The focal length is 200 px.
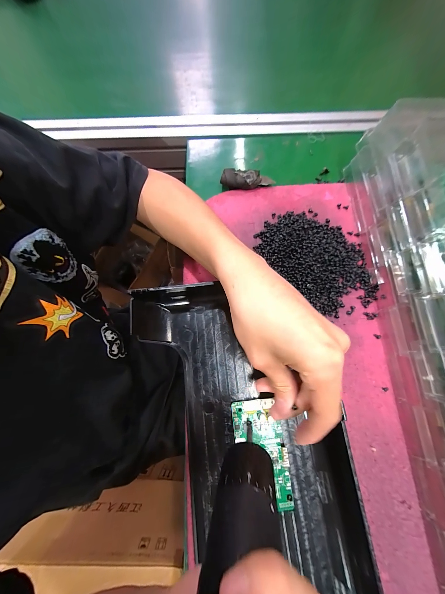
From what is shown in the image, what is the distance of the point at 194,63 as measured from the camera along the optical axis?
13.97 inches

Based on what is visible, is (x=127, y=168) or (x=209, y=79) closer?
(x=127, y=168)

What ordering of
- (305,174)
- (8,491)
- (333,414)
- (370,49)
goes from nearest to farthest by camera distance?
(333,414), (8,491), (305,174), (370,49)

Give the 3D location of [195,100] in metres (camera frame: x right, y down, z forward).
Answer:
(-0.045, -0.325, 0.340)

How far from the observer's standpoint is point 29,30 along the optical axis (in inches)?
16.11

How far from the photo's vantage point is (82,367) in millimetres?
264

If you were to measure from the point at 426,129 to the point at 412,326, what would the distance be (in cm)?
20.9

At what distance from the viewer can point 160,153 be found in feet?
1.142

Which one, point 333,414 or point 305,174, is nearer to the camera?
point 333,414

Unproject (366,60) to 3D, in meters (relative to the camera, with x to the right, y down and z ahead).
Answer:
(0.608, -1.000, 0.867)

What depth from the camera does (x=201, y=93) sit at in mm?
345

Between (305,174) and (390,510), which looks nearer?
(390,510)

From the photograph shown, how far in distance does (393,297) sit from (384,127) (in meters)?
0.198

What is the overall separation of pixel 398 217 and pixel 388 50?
1211 mm

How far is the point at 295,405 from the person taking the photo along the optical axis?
0.548ft

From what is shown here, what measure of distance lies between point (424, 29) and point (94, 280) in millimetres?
1467

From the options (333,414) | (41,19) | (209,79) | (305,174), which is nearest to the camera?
(333,414)

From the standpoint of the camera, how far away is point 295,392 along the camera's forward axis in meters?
0.166

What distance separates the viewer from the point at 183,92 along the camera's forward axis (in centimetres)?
35.7

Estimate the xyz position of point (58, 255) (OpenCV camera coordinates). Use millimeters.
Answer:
(-183, -46, 228)

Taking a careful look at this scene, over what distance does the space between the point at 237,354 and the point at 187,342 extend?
5.7cm

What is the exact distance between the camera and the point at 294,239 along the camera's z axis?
0.251m

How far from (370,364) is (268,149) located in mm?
322
